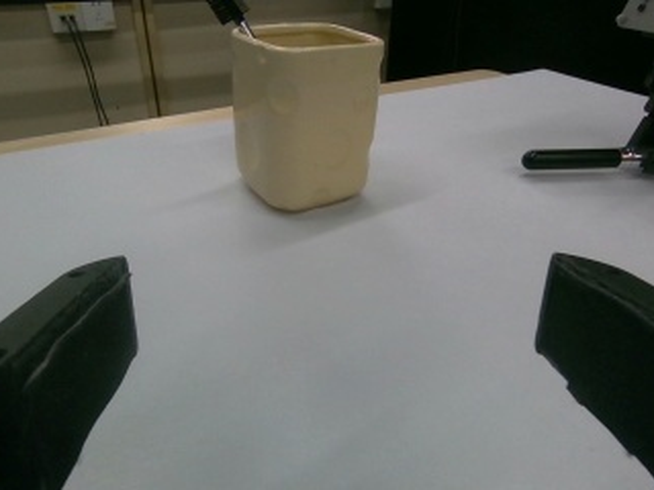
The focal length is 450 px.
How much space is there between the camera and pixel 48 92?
120.1 centimetres

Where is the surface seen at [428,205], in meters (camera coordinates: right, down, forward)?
(0.074, -0.029, 0.333)

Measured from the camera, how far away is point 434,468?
0.554 feet

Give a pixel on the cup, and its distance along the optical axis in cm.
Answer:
(305, 113), 26.4 cm

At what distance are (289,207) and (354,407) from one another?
0.15m

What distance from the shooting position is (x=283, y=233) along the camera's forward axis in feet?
0.95

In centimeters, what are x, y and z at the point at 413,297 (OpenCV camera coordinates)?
(4.7, 2.9, 24.8)

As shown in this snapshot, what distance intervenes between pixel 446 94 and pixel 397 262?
0.37 meters

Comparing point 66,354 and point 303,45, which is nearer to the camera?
point 66,354

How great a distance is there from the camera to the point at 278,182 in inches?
11.44

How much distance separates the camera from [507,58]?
1341mm

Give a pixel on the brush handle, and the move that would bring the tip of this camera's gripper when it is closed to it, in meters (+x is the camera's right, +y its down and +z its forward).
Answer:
[577, 156], offset (0.199, -0.079, 0.256)

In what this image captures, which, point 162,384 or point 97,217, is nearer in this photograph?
point 162,384

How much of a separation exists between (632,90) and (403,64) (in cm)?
66.1

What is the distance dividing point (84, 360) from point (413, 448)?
14.1 cm

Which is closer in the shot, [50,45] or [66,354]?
[66,354]

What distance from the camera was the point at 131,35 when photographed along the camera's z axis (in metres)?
1.27

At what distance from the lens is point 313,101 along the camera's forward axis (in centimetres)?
26.3

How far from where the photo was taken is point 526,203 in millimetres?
346
